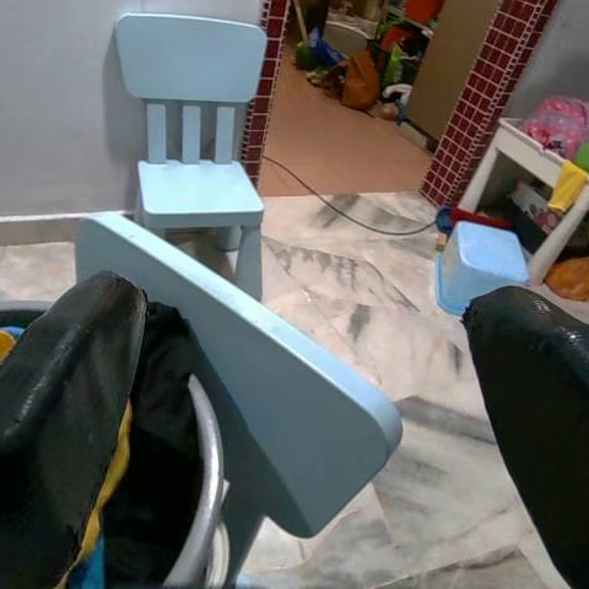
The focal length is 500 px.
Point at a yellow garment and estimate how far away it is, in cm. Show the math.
Location: (571, 183)
Endpoints: (559, 211), (577, 166)
Apparent size = √((577 − 559)² + (211 − 166)²) = 48 px
True size ≈ 14.0 cm
Distance = focal length × true size / apparent size = 500 × 14.0 / 48 = 145.8 cm
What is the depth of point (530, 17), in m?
1.54
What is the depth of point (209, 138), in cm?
135.7
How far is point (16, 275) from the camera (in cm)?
129.1
